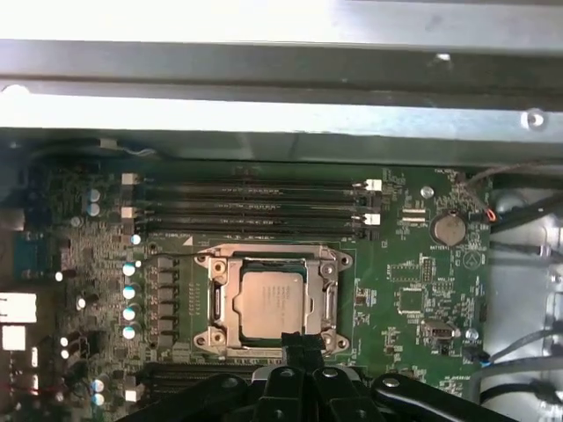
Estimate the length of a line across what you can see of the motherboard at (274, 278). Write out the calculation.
Actual span: about 28.6 cm
Endpoints: (57, 294), (486, 264)
Apparent span = sqrt((486 - 57)^2 + (294 - 264)^2) = 430 px
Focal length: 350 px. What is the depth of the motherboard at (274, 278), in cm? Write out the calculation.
Depth = focal length * actual span / apparent span = 350 * 28.6 / 430 = 23.3 cm
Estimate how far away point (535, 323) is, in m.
0.249
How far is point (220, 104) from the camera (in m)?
0.076
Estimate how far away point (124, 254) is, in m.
0.229
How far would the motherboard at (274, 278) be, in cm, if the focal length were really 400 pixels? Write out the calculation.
Depth = focal length * actual span / apparent span = 400 * 28.6 / 430 = 26.6 cm
